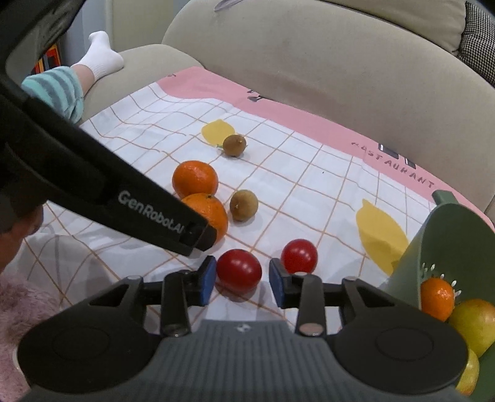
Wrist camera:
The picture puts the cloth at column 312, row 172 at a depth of 269 mm.
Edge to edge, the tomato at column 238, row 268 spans 29 mm.
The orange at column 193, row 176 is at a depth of 199 mm.
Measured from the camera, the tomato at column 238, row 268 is 134 mm away.
